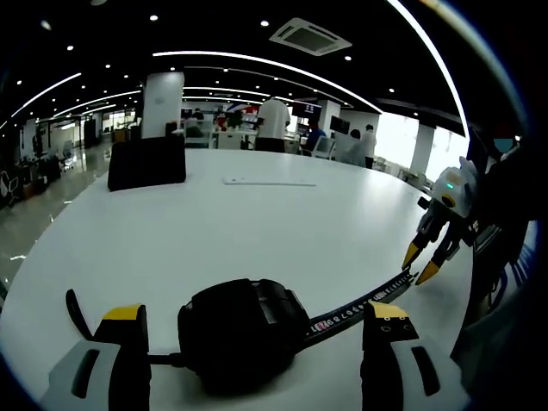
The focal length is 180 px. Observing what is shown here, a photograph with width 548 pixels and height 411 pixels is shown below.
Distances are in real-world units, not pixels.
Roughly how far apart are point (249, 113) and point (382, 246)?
6215 mm

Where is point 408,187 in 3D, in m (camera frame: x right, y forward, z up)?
(1.069, 1.161, 0.162)

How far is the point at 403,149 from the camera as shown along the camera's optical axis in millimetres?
4210

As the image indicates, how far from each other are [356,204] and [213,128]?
284.5cm

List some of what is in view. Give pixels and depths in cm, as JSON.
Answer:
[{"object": "case", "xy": [244, 330], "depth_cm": 6.6}]

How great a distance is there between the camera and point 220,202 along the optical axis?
1.199 feet

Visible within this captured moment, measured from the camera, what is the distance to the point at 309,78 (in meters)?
4.067

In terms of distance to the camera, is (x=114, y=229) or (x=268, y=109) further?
(x=268, y=109)

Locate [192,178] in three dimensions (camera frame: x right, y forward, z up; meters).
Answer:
(-0.226, 0.473, 0.077)

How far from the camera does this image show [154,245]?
215 mm

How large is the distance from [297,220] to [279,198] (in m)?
0.100

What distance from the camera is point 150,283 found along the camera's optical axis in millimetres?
158

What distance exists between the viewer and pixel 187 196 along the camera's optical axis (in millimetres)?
366

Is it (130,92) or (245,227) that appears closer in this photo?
(245,227)

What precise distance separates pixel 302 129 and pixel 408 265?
11.936 ft

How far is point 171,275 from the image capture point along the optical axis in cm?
17.8

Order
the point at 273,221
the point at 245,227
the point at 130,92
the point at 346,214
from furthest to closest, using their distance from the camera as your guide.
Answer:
the point at 130,92
the point at 346,214
the point at 273,221
the point at 245,227

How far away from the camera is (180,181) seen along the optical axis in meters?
0.437
